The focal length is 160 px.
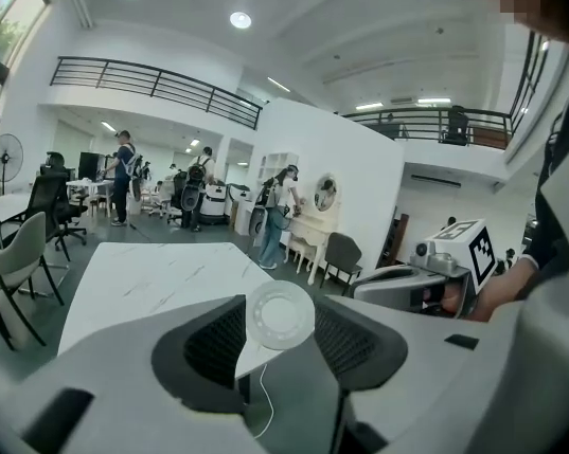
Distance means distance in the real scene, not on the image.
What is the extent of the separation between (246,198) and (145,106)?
11.463 ft

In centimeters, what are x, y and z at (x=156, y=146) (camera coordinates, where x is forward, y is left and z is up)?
(525.1, 552.2, 342.9)

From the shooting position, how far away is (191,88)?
2.954 metres

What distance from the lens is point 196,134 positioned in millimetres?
4063

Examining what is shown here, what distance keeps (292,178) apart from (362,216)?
1110 millimetres

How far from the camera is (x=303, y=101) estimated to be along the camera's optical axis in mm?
5442

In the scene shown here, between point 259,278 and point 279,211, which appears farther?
point 279,211

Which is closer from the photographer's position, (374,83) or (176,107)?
(176,107)

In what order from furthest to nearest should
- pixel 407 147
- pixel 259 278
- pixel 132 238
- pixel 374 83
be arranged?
pixel 374 83
pixel 407 147
pixel 132 238
pixel 259 278

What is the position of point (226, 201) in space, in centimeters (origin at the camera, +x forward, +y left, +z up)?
(381.2, 145.4, 63.0)

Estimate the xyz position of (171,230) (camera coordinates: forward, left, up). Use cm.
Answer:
(265.3, 214.9, -8.2)

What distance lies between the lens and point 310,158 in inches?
107.73

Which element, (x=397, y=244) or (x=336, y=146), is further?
(x=397, y=244)

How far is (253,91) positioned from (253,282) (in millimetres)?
7713

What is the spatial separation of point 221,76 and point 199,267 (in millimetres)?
5370

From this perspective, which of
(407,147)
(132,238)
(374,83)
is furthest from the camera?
(374,83)

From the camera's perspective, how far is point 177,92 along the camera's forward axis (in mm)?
2803

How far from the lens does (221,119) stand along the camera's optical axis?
371.3 centimetres

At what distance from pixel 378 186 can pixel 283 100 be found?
3248mm

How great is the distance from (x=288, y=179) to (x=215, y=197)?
2133 millimetres

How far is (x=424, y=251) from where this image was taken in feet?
0.587

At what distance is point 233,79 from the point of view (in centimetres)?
351.1

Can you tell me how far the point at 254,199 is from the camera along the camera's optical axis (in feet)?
12.108
